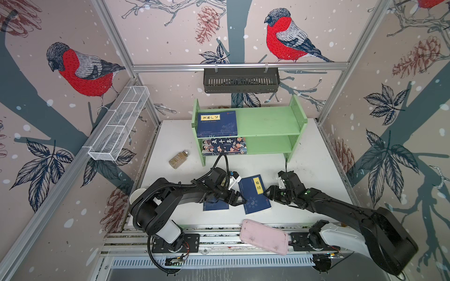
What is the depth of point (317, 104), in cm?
117.5
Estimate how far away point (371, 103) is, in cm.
79.8
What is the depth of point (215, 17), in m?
0.799
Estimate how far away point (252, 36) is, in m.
0.864
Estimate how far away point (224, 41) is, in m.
0.877
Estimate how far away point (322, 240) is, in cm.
63.4
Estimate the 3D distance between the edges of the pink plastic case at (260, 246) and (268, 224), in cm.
9.1
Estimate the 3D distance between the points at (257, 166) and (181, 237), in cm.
52.6
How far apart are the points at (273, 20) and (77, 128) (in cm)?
95.1
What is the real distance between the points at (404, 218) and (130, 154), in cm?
128.6
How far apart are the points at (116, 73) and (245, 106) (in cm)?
76.3
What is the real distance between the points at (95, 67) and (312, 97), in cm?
119.1
